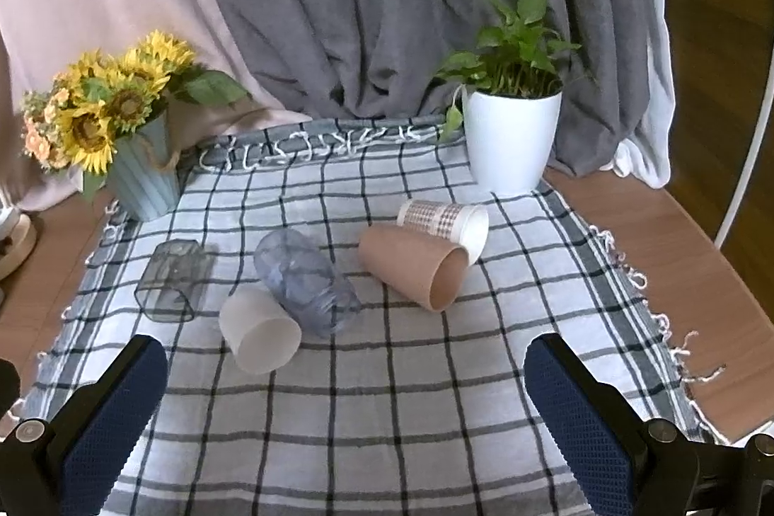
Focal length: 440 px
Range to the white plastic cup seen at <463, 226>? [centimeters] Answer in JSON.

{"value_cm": 45.7}

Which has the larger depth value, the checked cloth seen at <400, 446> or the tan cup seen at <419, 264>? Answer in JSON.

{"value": "tan cup"}

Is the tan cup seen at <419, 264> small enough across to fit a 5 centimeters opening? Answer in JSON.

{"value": false}

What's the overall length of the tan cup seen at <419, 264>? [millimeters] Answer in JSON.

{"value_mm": 120}

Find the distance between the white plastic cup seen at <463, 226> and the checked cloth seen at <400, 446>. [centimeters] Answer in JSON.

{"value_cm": 23.7}

